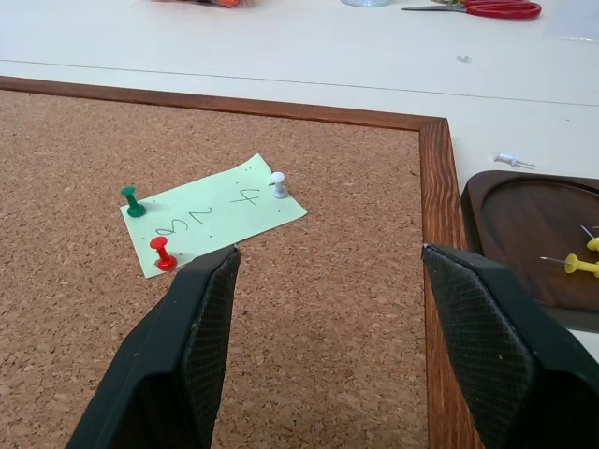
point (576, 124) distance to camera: 10 inches.
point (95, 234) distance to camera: 6 inches.
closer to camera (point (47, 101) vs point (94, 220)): Point (94, 220).
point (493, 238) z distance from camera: 6 inches.
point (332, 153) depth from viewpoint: 8 inches.
